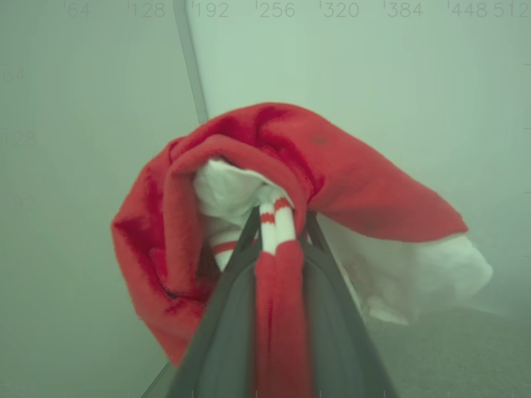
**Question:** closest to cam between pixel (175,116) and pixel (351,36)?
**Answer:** pixel (351,36)

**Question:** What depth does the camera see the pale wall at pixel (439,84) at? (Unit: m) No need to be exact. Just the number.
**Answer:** 0.39

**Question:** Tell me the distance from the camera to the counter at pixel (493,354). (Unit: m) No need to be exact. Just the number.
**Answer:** 0.30

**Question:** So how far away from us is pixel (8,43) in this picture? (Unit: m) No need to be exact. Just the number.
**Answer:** 0.32

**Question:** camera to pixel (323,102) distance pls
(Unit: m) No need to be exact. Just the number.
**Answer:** 0.50

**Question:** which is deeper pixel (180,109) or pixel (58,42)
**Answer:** pixel (180,109)

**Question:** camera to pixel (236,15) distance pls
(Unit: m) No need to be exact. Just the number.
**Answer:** 0.51

